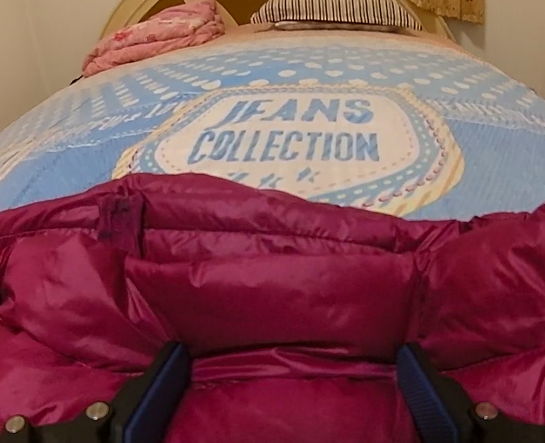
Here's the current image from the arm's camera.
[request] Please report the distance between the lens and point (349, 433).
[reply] Roughly 2.8 inches from the viewpoint.
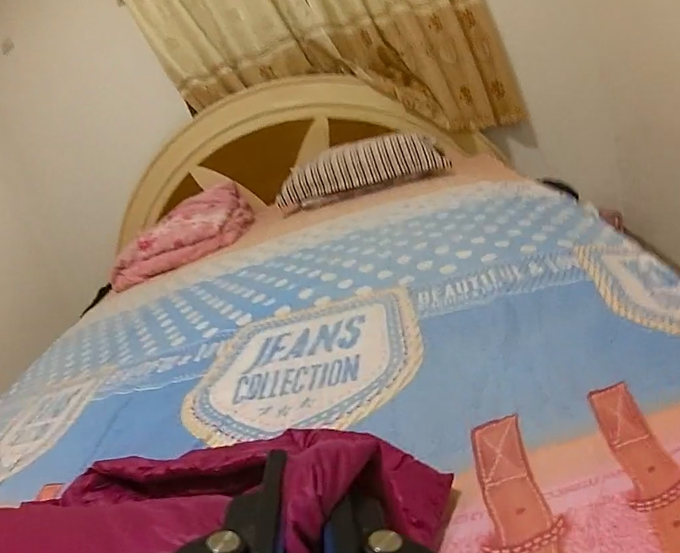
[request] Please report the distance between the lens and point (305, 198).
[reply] Roughly 55.3 inches from the viewpoint.
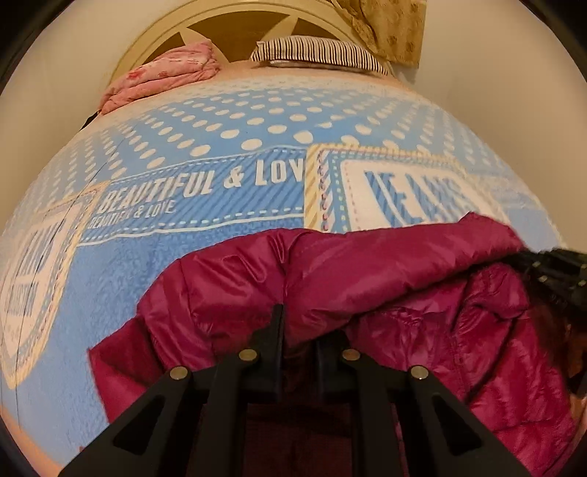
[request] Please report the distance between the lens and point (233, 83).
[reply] Roughly 21.0 inches from the viewpoint.
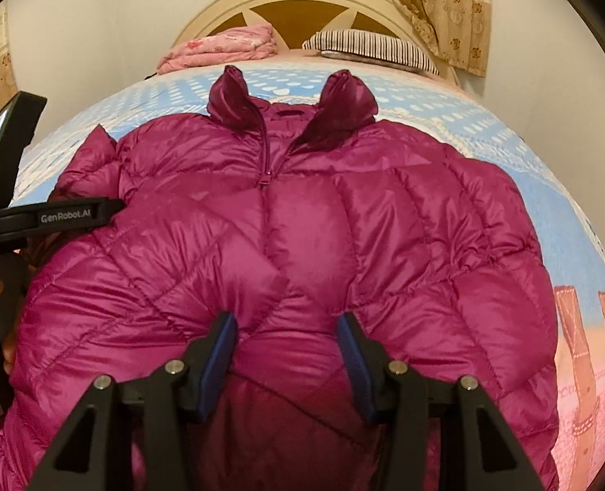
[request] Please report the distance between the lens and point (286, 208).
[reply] Roughly 5.1 inches from the viewpoint.
